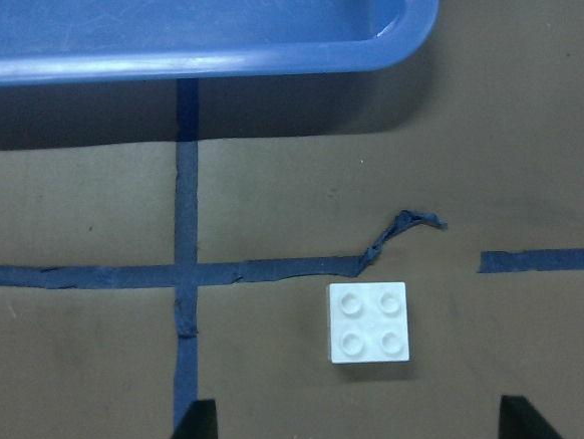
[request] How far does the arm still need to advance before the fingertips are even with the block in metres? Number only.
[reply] 0.035
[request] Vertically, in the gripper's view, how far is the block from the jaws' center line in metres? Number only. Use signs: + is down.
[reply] -0.025
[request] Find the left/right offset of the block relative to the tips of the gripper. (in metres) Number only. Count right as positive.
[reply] 0.007
